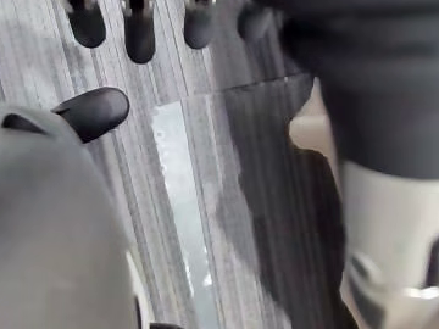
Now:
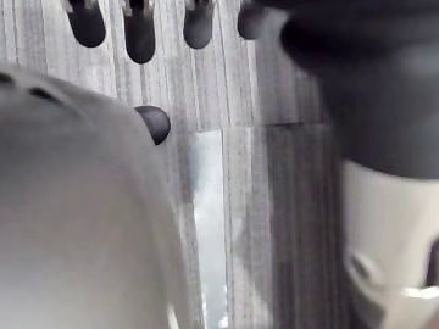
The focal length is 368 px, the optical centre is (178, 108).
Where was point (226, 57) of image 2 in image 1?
hidden
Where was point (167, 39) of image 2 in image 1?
hidden
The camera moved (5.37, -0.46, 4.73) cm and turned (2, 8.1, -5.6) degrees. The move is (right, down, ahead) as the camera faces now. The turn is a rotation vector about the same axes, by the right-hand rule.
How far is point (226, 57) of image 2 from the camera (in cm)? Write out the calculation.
In image 1: hidden, so can't triangulate
Depth ≈ 58.1 cm
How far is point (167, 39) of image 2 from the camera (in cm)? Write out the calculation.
In image 1: hidden, so can't triangulate
Depth ≈ 56.8 cm
